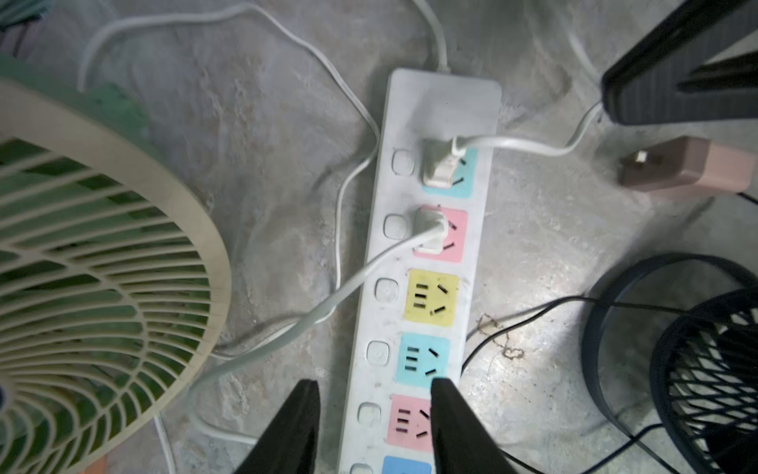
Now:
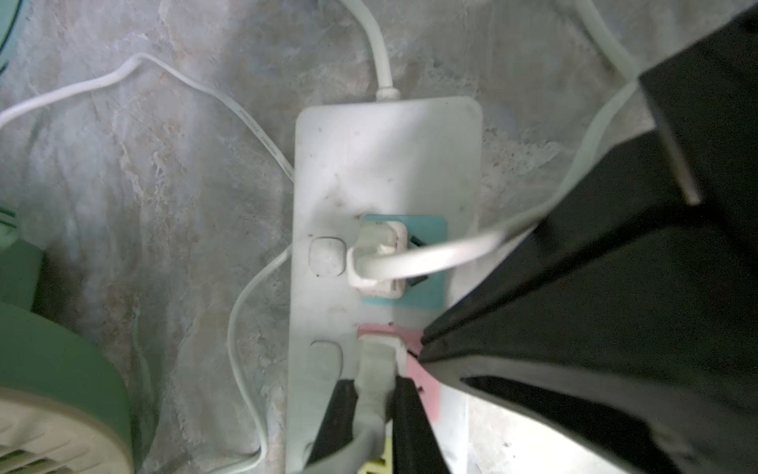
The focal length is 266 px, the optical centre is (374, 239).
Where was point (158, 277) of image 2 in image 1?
[233, 177]
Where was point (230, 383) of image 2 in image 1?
[295, 258]
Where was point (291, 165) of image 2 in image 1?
[354, 101]
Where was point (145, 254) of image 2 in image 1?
[222, 159]
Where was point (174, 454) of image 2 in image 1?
[241, 316]
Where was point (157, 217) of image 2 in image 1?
[236, 130]
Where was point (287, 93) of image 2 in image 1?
[354, 49]
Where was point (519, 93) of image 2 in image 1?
[505, 75]
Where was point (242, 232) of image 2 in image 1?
[312, 146]
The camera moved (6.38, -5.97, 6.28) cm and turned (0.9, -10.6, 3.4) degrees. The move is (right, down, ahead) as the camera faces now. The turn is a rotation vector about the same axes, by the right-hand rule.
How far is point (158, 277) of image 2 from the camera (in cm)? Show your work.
Same point in image 1: (233, 177)
Lens distortion: small
With the camera's turn undone = (233, 177) rotated by (-0.9, 10.6, -3.4) degrees = (288, 192)
Shift in x = 288 - 158 = 130 px
Pixels from centre = 288 - 374 = -86 px
Depth = (focal length * move right - pixels from centre * move ahead) / shift = (266 * 6.38 - (-86) * 6.28) / 130 = (1697.08 - (-540.08)) / 130 = 2237.16 / 130 = 17.2 cm
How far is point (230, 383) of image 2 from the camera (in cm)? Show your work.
Same point in image 1: (295, 258)
Lens distortion: small, but non-square pixels can throw off triangulation
Depth ≈ 15.8 cm
